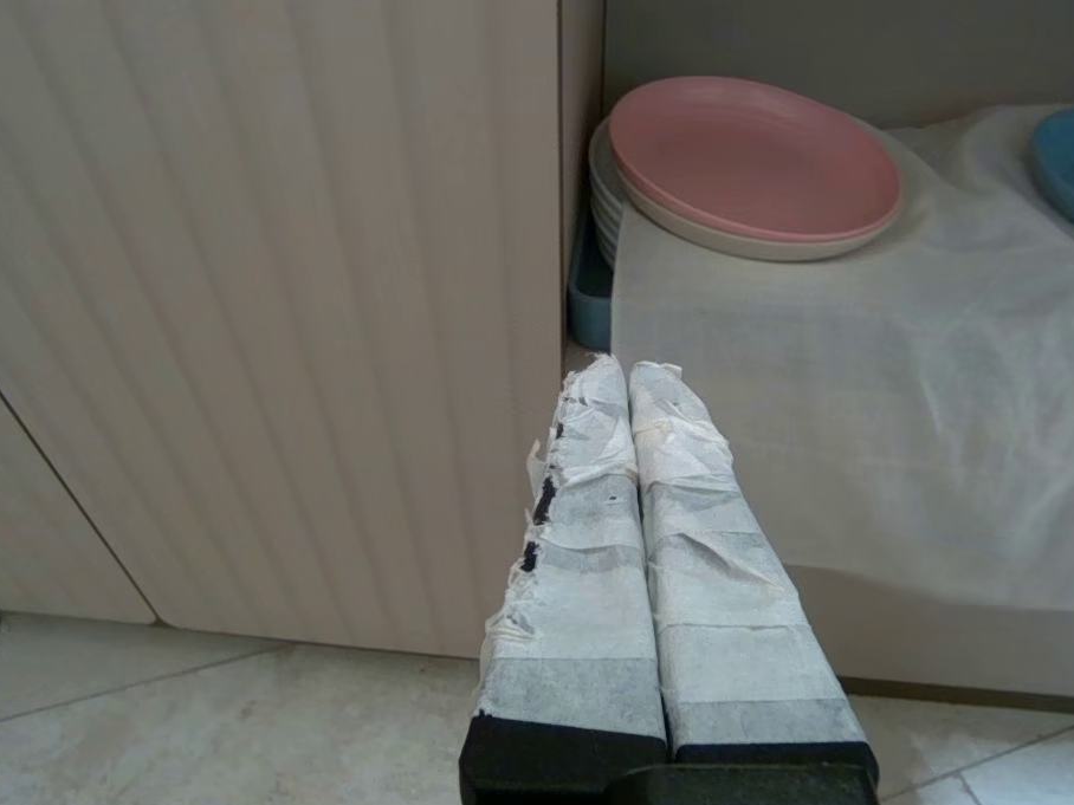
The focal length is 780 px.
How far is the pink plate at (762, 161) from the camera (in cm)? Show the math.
Physical size ≈ 19.5 cm
Endpoints: (610, 130), (901, 190)
Size in pixels = √((901 - 610)² + (190 - 130)²) = 297 px
Depth = focal length · physical size / size in pixels = 780 · 19.5 / 297 = 51.2 cm
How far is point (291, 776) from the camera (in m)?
0.729
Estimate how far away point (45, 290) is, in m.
0.469
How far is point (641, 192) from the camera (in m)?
0.478
